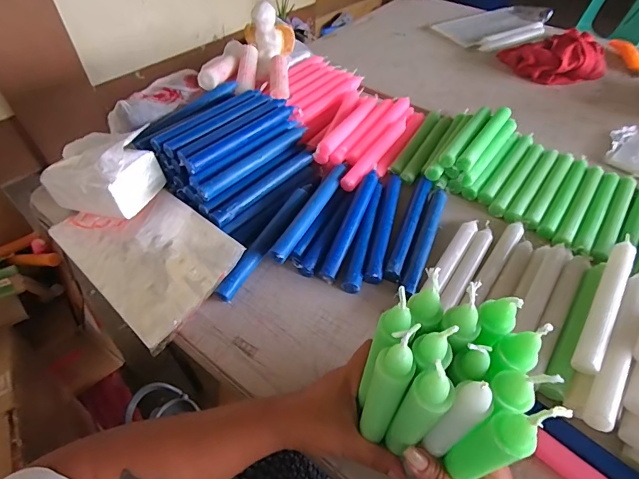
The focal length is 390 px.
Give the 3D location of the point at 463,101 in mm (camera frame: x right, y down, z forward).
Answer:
(299, -288, 812)

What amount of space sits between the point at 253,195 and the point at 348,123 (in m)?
0.214

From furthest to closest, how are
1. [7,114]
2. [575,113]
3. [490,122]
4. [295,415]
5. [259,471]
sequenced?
[7,114], [575,113], [490,122], [259,471], [295,415]

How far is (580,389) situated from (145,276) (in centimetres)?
49.4

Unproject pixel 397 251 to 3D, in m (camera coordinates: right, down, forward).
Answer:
(0.101, 0.015, 0.503)

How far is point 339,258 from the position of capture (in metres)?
0.494

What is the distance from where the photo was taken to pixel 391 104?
0.715m

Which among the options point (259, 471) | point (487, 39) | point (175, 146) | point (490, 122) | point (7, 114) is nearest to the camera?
point (259, 471)

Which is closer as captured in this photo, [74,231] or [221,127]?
[74,231]

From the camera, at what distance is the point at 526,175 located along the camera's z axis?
60.9 centimetres

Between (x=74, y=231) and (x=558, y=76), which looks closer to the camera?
(x=74, y=231)

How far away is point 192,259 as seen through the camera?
48.9cm

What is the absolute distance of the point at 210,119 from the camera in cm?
60.6

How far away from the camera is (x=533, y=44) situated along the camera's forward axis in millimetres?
875

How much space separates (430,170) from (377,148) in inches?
3.70

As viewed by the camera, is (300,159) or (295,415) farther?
(300,159)

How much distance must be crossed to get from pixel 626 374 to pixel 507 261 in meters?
0.172

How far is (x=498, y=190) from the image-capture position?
0.580m

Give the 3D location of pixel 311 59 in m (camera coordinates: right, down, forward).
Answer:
(-0.018, -0.381, 0.824)

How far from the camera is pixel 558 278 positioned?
1.497ft

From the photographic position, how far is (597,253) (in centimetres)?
50.7

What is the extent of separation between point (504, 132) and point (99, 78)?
1825 mm

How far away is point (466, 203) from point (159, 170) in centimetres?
45.9
